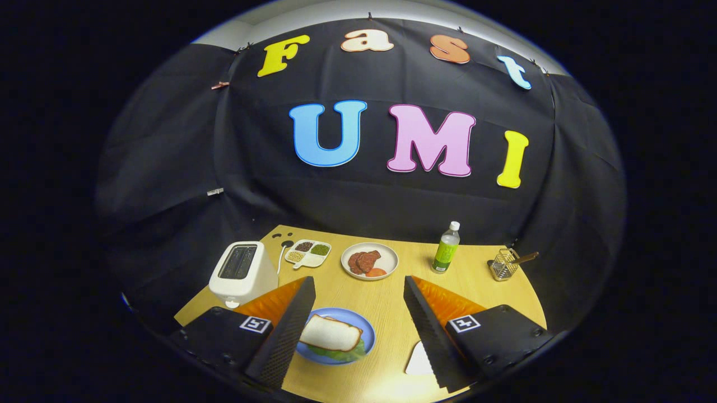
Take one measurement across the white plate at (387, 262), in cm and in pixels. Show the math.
Physical span ≈ 20.1 cm
Edges: (341, 261), (398, 261)
Apparent span = 398 - 341 = 57 px
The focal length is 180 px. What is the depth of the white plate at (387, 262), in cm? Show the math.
Depth = focal length · physical span / apparent span = 180 · 20.1 / 57 = 63.5 cm
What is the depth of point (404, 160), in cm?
67.3
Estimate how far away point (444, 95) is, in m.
0.53
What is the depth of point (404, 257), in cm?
65.7
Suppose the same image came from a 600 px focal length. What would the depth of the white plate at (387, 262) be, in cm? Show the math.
Depth = focal length · physical span / apparent span = 600 · 20.1 / 57 = 211.6 cm
